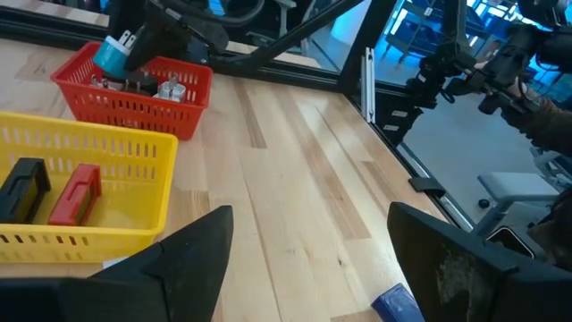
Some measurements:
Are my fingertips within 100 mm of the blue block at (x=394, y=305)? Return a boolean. false
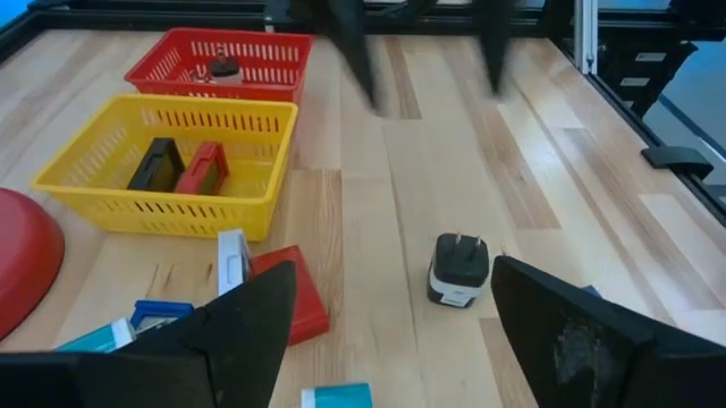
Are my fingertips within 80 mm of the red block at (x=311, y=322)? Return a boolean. false
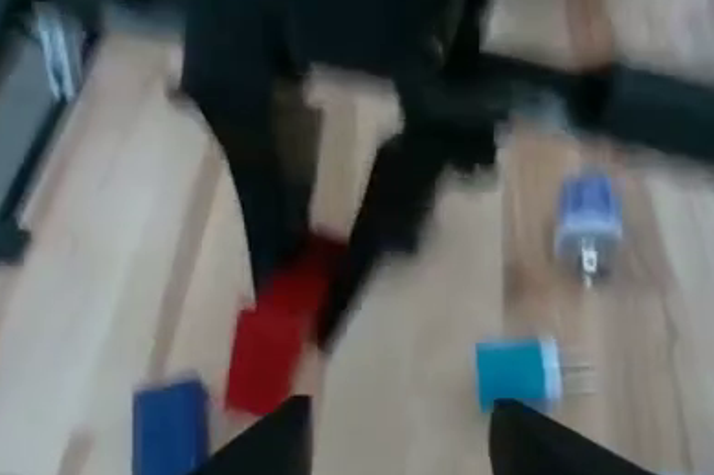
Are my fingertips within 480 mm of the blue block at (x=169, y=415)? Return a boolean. true
